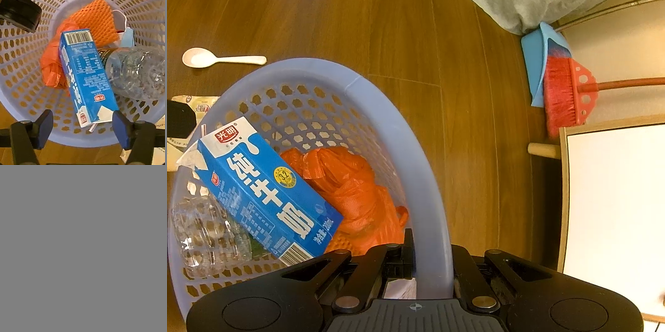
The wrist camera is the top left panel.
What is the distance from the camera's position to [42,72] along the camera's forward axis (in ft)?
0.976

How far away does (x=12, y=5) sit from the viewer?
0.133 metres

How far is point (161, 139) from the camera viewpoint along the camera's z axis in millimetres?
88

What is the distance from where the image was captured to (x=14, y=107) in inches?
8.50

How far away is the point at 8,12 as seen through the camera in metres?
0.134

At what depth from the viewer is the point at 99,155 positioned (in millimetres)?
385

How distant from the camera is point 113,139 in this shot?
208 millimetres

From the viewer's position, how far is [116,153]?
14.28 inches

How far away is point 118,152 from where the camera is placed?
36.0 centimetres
